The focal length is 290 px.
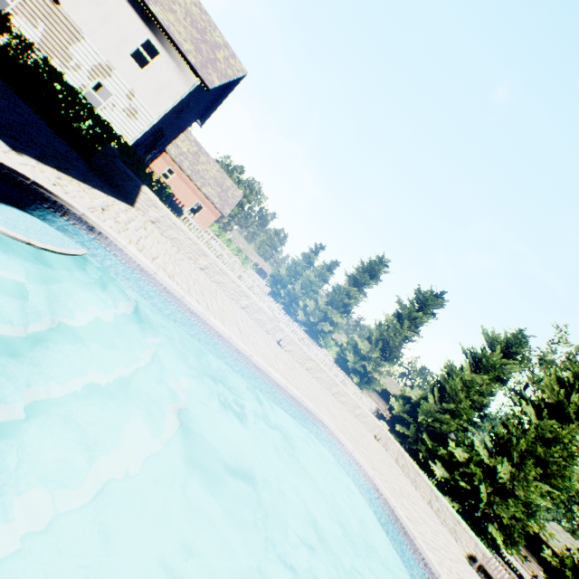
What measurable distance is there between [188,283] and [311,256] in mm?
38398

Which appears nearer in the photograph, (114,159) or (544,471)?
(114,159)

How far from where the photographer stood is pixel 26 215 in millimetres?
5199

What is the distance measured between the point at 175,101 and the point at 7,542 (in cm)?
1970

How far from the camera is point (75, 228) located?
5879 mm

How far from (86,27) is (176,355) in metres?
18.5

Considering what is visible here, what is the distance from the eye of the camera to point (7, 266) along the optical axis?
173 inches

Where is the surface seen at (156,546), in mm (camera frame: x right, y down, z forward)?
(-2182, 4209, 4734)

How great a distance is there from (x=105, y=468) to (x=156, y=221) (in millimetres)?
8455

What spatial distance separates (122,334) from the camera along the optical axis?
6934mm

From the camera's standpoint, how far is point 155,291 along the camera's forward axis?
6875 mm

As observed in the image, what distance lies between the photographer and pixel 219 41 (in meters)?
20.2

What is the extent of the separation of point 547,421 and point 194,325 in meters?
18.9

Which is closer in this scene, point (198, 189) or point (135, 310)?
point (135, 310)

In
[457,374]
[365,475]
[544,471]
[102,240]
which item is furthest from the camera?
[457,374]

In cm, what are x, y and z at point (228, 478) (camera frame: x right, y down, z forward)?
(-161, 496, 761)

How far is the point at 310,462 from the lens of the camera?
9820 millimetres

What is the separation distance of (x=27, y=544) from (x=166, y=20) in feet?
72.9

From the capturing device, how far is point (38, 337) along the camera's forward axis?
436cm

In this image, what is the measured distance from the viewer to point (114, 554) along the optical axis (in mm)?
4176

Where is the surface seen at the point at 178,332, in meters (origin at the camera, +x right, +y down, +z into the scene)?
(-2.81, 1.09, 7.35)

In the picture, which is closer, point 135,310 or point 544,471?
point 135,310

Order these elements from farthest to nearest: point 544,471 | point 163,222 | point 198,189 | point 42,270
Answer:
1. point 198,189
2. point 544,471
3. point 163,222
4. point 42,270
